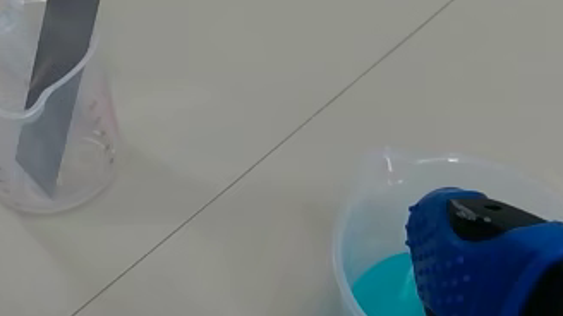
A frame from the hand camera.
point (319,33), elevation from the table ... 0 mm
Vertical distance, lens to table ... 295 mm
